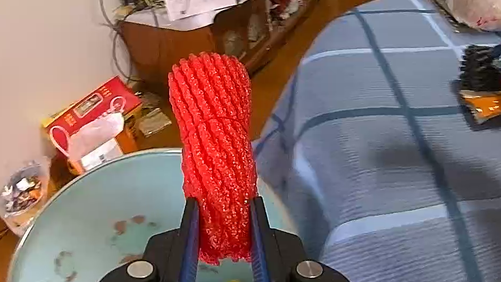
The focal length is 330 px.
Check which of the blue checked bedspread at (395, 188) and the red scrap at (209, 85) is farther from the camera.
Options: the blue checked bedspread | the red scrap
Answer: the blue checked bedspread
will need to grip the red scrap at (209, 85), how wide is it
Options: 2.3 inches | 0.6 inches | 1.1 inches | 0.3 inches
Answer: 1.1 inches
